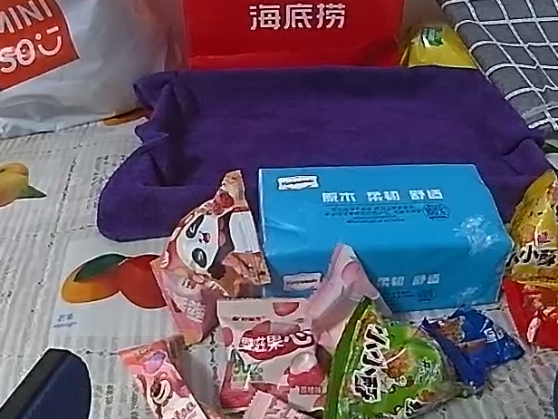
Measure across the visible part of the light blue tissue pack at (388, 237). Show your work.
True size ≈ 15.1 cm
Opposite edges: (263, 241), (507, 235)
Size in pixels = √((507 − 263)² + (241 − 235)²) = 244 px
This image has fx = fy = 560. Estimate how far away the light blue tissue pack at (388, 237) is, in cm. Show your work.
Distance from the camera = focal length × true size / size in pixels = 560 × 15.1 / 244 = 34.7 cm
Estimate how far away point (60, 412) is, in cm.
9.1
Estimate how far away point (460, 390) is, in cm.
29.8
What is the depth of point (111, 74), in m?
0.506
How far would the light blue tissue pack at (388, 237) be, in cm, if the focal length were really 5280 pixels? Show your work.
Distance from the camera = focal length × true size / size in pixels = 5280 × 15.1 / 244 = 326.8 cm
